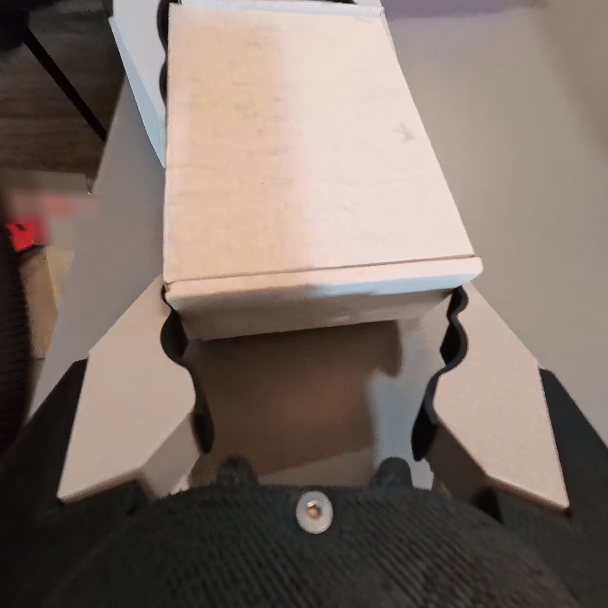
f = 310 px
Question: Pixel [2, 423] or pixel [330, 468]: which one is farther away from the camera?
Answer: Pixel [2, 423]

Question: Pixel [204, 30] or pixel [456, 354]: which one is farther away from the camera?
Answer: Pixel [204, 30]

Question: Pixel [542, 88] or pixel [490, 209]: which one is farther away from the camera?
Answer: Pixel [542, 88]

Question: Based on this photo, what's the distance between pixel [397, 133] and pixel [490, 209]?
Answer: 10.3cm

